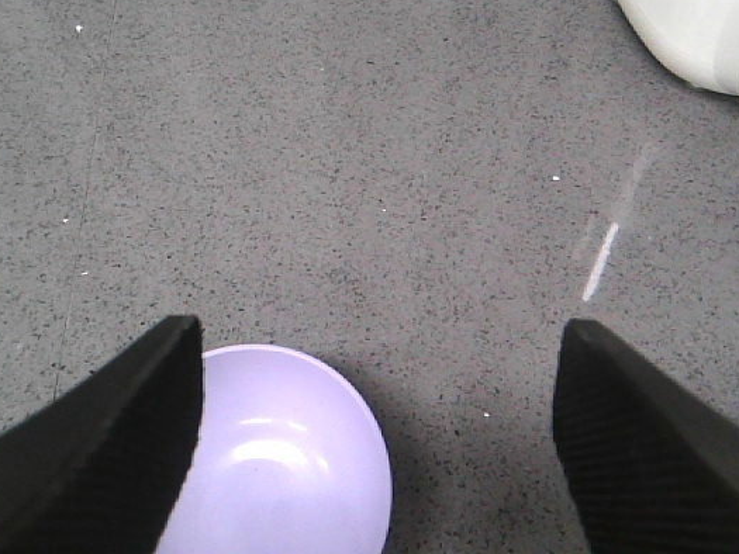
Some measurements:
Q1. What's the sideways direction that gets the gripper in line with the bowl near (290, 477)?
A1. Left

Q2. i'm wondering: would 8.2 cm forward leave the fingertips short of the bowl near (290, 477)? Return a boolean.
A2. True

